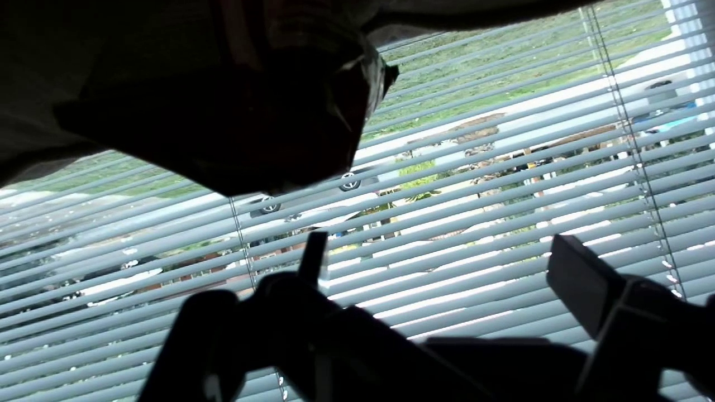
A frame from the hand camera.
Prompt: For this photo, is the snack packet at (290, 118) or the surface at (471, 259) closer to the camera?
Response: That would be the snack packet at (290, 118).

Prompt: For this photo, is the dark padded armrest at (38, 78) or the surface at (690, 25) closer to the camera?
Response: That would be the dark padded armrest at (38, 78).

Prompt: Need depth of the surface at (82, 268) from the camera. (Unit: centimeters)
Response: Depth: 53.8 cm.

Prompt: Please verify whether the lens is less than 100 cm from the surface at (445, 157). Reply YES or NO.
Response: YES.

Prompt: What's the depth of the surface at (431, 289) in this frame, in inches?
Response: Maybe 20.9 in.

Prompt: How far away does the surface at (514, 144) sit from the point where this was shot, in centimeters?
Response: 51.3 cm or so.

